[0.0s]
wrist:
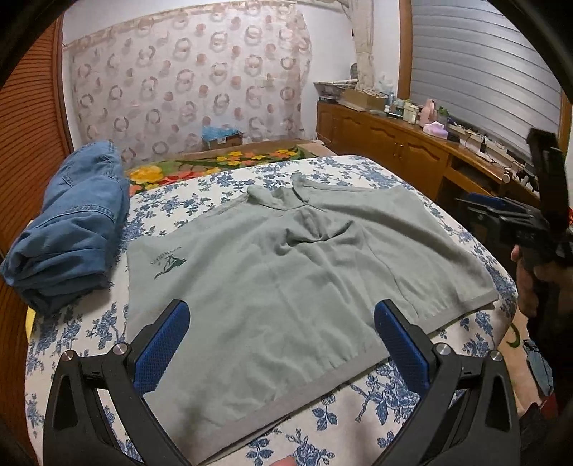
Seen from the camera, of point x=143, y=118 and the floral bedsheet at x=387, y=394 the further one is point x=143, y=118.
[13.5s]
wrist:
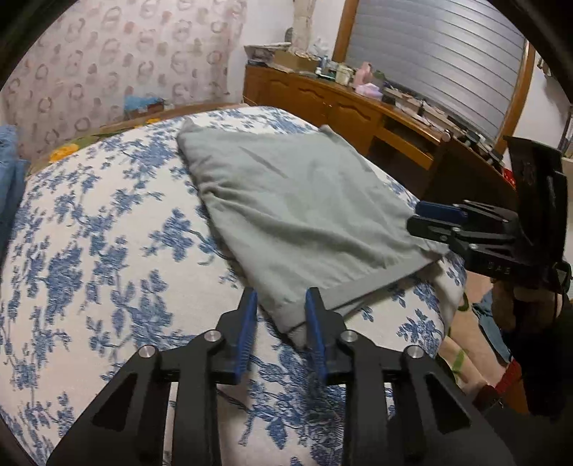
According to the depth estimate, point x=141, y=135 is 0.274m from the camera.
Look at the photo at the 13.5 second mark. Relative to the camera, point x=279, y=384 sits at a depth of 0.109m.
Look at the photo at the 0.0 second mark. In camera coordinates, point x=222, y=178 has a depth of 0.396m.
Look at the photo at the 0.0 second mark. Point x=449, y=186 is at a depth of 1.070m.
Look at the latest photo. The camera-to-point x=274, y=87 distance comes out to 1.520m.
